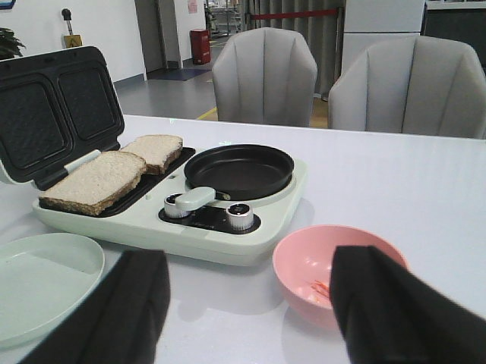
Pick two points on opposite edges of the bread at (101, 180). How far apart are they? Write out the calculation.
True span ≈ 13.3 cm
Opposite edges: (61, 209), (137, 156)
Span in pixels = √((137 − 61)² + (209 − 156)²) = 93 px
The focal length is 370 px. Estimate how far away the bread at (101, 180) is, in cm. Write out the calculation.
Distance from the camera = focal length × true span / span in pixels = 370 × 13.3 / 93 = 52.9 cm
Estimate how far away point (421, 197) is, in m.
0.601
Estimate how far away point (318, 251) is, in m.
0.426
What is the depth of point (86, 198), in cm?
49.5
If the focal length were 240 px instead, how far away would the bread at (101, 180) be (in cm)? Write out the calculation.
Distance from the camera = focal length × true span / span in pixels = 240 × 13.3 / 93 = 34.3 cm
